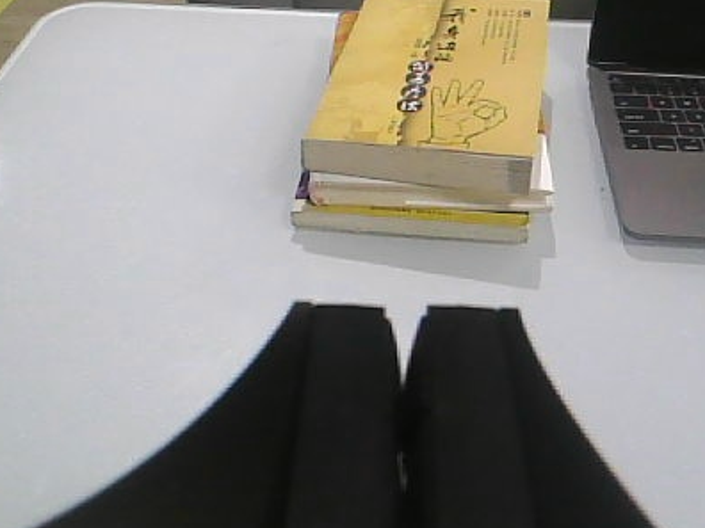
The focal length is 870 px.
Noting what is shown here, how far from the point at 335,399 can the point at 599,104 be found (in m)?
0.607

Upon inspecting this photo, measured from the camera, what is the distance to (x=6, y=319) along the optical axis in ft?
1.700

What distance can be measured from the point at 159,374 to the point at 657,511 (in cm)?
26.3

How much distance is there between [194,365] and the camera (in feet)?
1.612

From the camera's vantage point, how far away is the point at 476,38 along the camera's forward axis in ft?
2.017

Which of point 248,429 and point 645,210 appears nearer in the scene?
point 248,429

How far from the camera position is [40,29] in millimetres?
757

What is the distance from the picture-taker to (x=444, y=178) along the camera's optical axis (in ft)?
1.754

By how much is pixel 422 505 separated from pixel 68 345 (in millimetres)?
455

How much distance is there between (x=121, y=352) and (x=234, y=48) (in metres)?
0.332

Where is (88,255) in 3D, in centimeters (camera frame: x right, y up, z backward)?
(-16.3, 0.6, -55.6)

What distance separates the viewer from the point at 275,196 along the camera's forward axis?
593 mm

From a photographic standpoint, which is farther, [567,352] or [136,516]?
[567,352]

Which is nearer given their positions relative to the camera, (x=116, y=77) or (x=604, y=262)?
(x=604, y=262)

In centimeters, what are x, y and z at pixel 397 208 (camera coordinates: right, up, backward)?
(2.9, 3.5, -55.7)

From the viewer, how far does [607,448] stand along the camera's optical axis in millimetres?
447

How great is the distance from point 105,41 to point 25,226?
0.236 metres

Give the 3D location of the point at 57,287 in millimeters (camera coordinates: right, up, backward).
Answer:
(-174, -13, -536)

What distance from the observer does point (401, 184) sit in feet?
1.783

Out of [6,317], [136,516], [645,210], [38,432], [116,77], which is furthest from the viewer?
[116,77]

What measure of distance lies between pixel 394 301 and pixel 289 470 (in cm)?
44.0

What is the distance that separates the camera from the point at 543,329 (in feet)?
1.652

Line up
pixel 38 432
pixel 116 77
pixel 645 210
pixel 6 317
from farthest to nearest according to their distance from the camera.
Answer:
pixel 116 77, pixel 645 210, pixel 6 317, pixel 38 432
